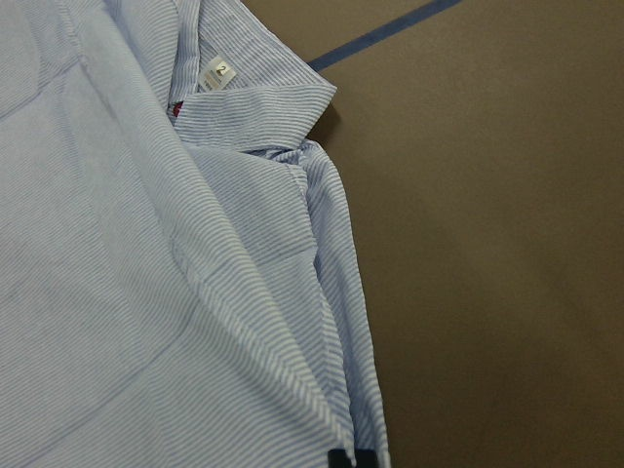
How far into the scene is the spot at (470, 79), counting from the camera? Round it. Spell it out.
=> twenty-six centimetres
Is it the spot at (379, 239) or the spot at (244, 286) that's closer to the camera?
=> the spot at (244, 286)
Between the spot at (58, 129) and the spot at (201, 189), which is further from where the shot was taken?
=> the spot at (58, 129)
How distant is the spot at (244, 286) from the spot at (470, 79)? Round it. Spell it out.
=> seventeen centimetres
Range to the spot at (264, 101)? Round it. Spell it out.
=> twenty-eight centimetres
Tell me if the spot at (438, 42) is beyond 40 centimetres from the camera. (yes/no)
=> no
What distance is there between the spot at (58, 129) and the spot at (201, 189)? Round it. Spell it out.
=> seventeen centimetres
